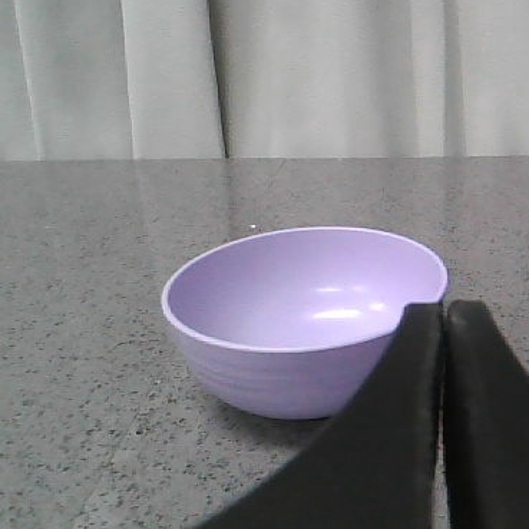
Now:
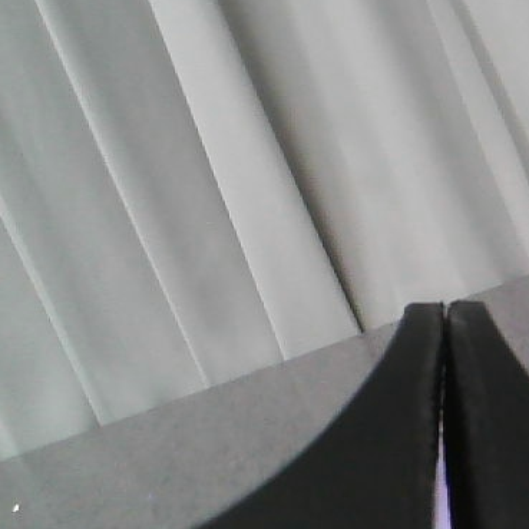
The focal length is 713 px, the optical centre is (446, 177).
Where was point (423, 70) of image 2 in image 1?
out of view
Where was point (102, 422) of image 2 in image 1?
out of view
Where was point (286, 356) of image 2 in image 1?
[136, 155]
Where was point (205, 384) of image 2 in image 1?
[39, 155]
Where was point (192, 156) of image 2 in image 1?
out of view
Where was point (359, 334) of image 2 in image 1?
[222, 158]
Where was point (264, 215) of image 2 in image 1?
[162, 0]
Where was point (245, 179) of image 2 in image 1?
out of view
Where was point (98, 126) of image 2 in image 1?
out of view
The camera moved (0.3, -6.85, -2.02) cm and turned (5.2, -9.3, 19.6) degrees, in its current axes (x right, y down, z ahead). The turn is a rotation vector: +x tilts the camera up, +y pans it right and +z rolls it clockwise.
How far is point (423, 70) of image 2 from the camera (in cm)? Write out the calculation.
Match in image 1: out of view, so can't triangulate
Depth by eye ≈ 77.5 cm
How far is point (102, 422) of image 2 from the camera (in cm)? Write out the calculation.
Match in image 1: out of view, so can't triangulate
Depth by eye ≈ 83.2 cm
